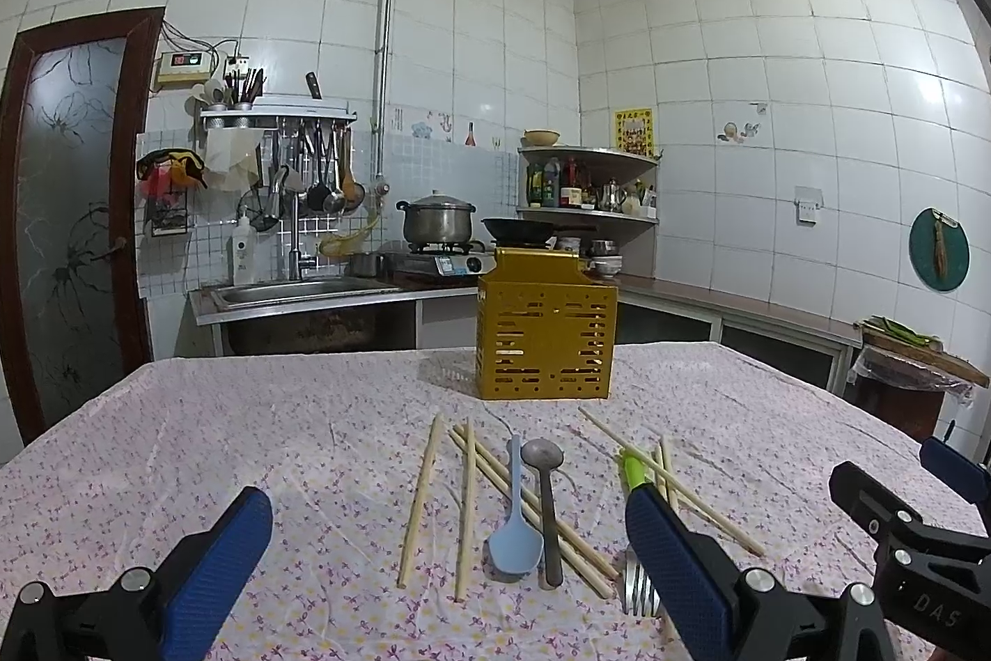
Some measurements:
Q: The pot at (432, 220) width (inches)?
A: 9.0 in
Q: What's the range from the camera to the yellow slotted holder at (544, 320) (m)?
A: 0.446 m
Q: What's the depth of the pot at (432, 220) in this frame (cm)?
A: 138.7 cm
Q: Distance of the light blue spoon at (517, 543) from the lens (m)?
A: 0.237 m
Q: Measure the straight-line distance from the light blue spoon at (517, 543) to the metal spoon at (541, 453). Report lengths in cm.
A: 11.1 cm
